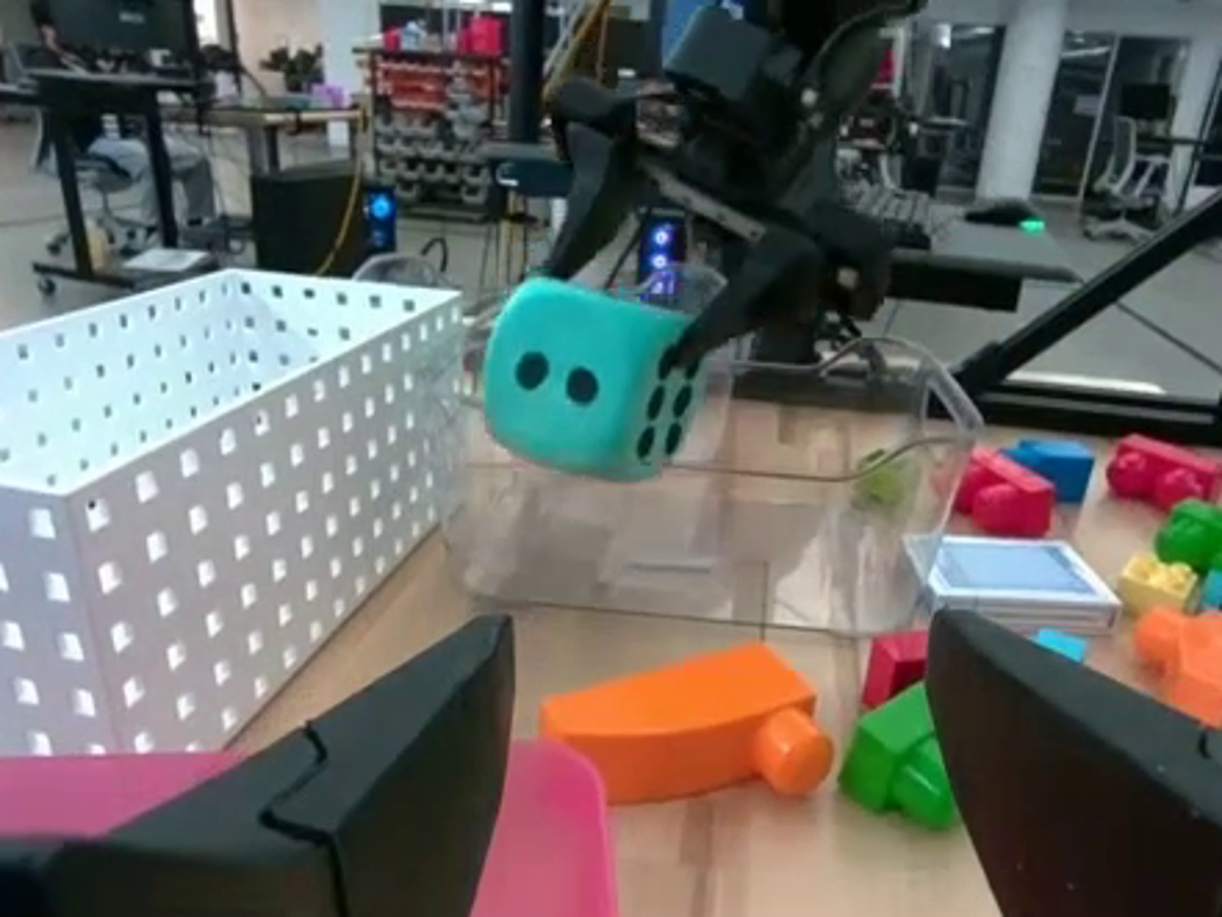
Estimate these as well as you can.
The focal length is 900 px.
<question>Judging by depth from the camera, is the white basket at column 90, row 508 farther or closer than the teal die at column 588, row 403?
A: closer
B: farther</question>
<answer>A</answer>
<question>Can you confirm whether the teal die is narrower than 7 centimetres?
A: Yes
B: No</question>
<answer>B</answer>
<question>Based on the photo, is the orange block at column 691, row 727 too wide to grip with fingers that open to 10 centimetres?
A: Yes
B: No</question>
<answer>B</answer>
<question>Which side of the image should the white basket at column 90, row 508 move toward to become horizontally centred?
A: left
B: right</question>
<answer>B</answer>
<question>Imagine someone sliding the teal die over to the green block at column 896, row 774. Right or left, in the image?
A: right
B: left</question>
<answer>A</answer>
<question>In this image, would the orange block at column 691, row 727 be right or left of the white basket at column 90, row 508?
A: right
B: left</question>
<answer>A</answer>
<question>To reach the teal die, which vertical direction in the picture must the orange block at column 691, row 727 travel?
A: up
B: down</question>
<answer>A</answer>
